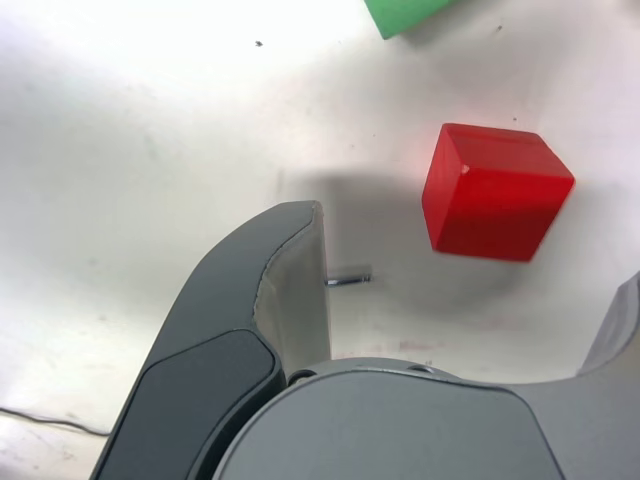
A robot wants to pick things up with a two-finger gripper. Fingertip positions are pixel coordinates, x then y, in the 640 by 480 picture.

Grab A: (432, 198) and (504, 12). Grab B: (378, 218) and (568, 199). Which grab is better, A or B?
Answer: B

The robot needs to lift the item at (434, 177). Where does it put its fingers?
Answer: [[413, 250], [577, 84]]

